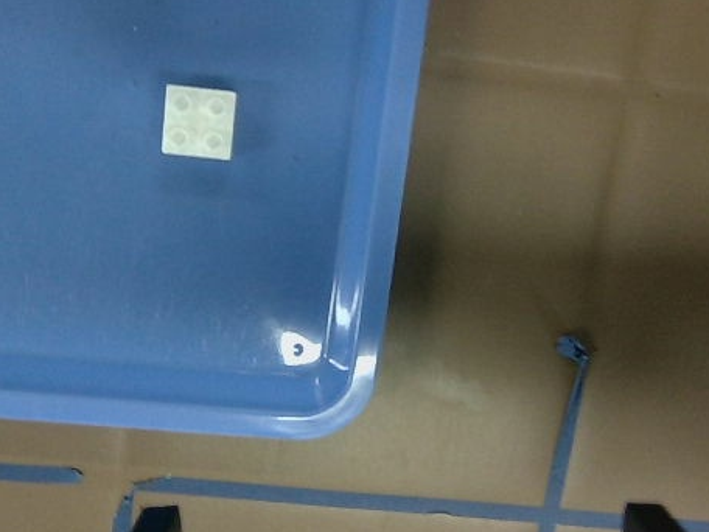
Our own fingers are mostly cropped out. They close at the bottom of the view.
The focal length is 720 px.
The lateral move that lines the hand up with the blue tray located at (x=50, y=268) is 17cm left.
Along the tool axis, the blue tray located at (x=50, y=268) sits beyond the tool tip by 22cm.
